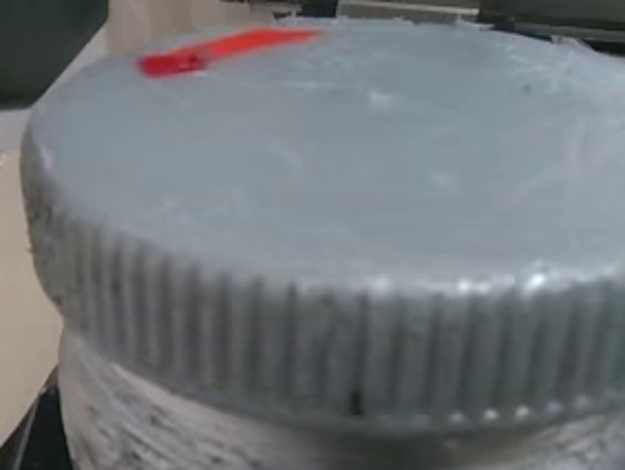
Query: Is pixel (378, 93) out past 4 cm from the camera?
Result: Yes.
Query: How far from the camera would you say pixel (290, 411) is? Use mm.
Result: 50 mm.
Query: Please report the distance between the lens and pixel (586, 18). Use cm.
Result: 11.3 cm.
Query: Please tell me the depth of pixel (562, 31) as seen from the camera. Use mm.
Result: 115 mm.
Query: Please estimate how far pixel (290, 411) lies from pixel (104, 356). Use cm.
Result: 1.3 cm.
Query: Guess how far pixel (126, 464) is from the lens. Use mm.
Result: 56 mm.
